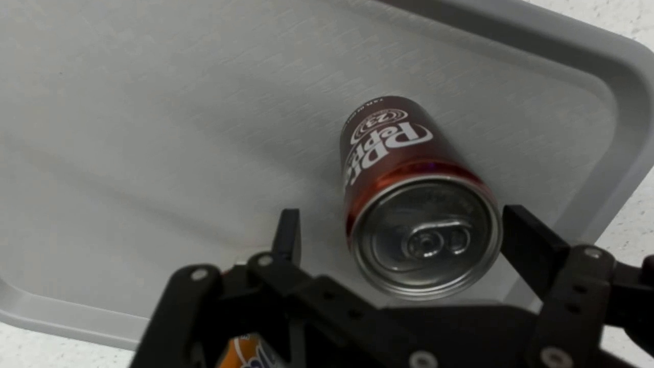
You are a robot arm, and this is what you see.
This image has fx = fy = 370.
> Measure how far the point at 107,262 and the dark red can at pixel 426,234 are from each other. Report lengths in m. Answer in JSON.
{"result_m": 0.241}
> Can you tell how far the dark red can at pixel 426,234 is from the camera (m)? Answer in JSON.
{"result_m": 0.133}
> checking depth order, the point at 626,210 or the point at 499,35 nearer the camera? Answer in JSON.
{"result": "point at 499,35"}
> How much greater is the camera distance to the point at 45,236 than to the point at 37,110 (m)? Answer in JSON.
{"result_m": 0.040}
